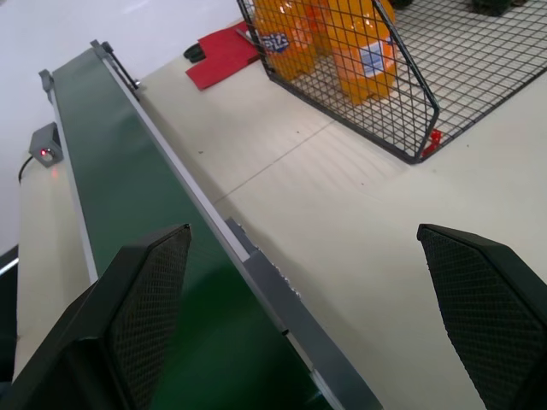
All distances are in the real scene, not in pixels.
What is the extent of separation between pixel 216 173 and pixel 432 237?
29.5 cm

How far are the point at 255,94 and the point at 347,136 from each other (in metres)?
0.165

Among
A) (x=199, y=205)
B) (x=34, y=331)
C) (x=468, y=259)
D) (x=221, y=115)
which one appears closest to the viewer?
(x=468, y=259)

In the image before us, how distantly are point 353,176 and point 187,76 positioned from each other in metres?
0.373

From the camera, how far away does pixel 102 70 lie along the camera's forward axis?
50.1cm

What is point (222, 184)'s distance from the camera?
0.353 m

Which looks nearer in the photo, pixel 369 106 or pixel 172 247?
pixel 172 247

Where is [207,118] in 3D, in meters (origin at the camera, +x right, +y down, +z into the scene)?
(-0.088, -0.118, 0.446)

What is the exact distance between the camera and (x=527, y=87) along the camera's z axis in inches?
11.45

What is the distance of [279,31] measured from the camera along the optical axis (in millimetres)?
379

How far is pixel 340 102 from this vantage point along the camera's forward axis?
36.5 centimetres

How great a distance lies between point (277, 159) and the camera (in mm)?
348

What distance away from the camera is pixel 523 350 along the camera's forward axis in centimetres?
6.1

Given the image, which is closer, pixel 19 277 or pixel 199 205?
pixel 199 205

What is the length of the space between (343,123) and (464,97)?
0.112m

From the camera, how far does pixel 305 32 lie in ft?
1.259

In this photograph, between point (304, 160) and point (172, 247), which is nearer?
point (172, 247)

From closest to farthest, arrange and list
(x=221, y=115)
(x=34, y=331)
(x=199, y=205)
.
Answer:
(x=199, y=205) < (x=34, y=331) < (x=221, y=115)

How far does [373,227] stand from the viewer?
258mm

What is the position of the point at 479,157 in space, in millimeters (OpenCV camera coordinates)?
(162, -39, 263)

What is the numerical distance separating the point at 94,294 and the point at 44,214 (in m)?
0.464

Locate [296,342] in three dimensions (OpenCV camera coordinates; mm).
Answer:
(10, 60, 148)

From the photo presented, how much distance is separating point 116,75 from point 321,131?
0.323 metres
